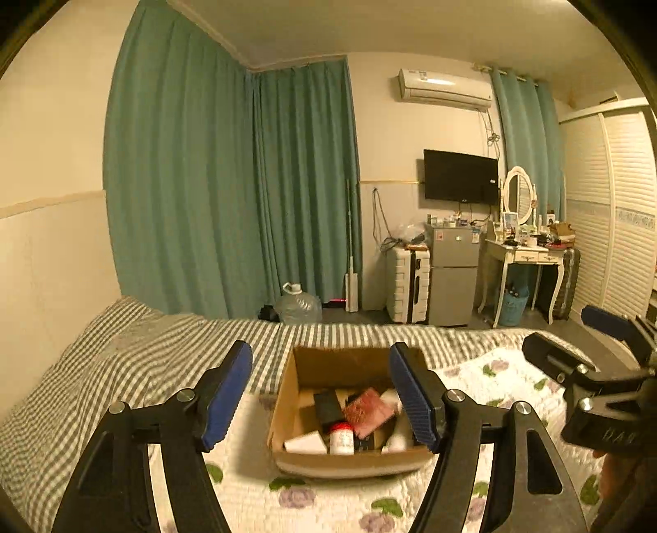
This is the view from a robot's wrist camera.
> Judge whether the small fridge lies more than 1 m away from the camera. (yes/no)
Yes
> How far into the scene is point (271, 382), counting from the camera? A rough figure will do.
Maybe 0.5 m.
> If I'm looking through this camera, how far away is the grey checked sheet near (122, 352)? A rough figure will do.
The camera is 0.4 m from the grey checked sheet near (122, 352).
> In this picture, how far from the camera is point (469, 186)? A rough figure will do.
Its depth is about 1.8 m.
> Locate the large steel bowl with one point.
I don't see the large steel bowl anywhere in the frame.
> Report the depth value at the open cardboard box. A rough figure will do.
Approximately 0.4 m.
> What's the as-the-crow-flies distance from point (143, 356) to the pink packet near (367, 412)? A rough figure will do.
Close to 0.5 m.
